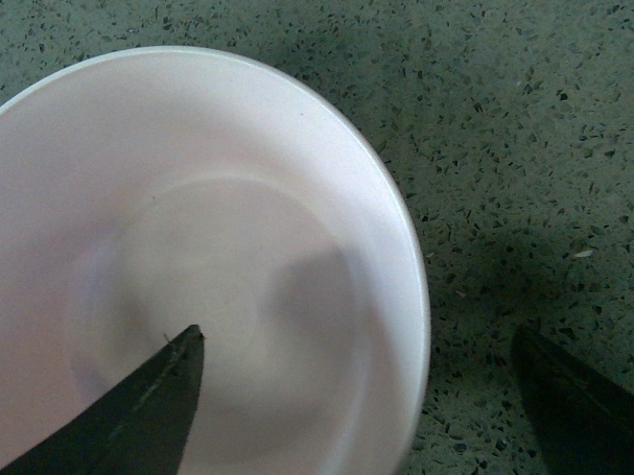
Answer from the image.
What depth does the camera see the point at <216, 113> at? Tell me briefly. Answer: Around 0.103m.
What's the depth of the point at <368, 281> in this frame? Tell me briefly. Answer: Close to 0.113m.
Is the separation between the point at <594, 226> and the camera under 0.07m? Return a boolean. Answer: false
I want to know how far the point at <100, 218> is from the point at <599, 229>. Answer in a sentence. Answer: I get 0.145m.
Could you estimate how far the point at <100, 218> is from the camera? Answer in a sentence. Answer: Its depth is about 0.127m.
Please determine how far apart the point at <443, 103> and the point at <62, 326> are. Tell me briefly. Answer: 0.134m
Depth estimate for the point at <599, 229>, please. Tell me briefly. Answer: About 0.113m from the camera.
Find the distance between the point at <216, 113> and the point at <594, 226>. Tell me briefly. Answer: Looks like 0.106m.
